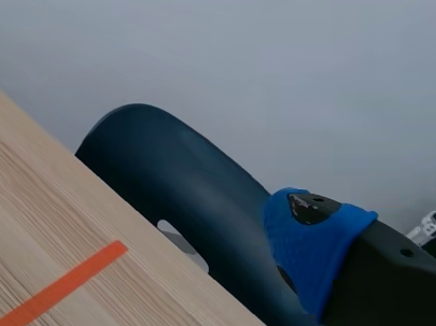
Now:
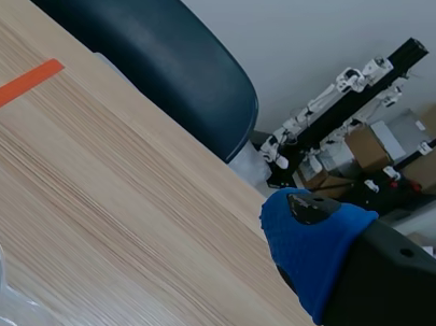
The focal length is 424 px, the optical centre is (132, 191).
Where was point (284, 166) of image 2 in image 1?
hidden
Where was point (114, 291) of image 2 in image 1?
out of view
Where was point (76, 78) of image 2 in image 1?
[140, 260]
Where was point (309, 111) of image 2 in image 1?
hidden
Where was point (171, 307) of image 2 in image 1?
out of view
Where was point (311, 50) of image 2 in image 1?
[389, 190]
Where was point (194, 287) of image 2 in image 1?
out of view
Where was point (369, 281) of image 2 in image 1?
on the gripper
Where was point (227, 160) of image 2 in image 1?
out of view
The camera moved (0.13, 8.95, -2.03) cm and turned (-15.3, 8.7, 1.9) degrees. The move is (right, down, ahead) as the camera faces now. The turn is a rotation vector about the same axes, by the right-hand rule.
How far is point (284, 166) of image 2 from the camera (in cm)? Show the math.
In image 1: hidden, so can't triangulate
Estimated depth ≈ 180.3 cm
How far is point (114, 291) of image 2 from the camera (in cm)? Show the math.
In image 1: out of view, so can't triangulate
Estimated depth ≈ 38.8 cm
